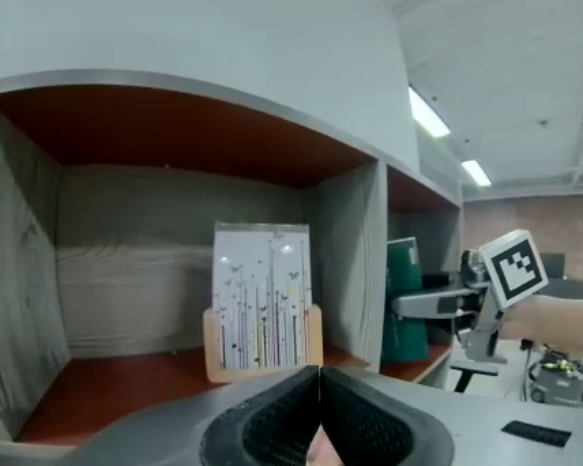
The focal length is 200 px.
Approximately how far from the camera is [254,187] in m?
0.267

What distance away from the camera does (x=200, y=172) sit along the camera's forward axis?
0.234 meters

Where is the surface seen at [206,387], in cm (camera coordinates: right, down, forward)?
(-7.5, 12.5, 13.7)

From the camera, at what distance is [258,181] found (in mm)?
270

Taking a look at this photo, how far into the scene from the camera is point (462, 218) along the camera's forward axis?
0.312 m

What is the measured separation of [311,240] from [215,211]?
0.128 metres

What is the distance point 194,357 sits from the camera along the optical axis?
0.609ft

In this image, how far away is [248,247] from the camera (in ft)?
0.626

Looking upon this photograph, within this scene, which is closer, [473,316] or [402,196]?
[473,316]

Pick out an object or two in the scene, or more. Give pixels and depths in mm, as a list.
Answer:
- printed card (262,312): 172 mm
- grey upright divider (350,267): 211 mm

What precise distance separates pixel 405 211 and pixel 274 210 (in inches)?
11.20

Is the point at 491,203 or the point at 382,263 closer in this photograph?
the point at 382,263

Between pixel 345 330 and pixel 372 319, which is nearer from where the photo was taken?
pixel 372 319

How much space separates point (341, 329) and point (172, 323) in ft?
0.634

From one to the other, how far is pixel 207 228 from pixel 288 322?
141mm

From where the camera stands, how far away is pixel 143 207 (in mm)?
202

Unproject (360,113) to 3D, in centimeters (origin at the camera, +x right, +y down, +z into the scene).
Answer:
(13.3, -24.7, 38.7)

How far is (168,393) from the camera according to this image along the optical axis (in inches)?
4.91
